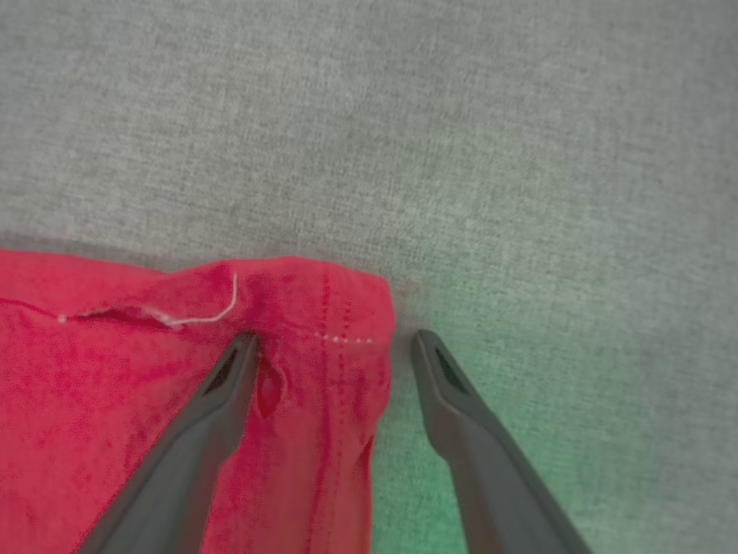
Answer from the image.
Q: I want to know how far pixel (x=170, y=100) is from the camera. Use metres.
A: 0.11 m
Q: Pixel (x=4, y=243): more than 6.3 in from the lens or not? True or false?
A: false
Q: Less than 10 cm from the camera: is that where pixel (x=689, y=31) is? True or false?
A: false
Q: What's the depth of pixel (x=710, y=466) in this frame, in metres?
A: 0.13 m
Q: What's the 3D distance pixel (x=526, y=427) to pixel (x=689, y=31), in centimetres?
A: 15 cm
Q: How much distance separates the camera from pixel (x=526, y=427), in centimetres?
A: 12 cm
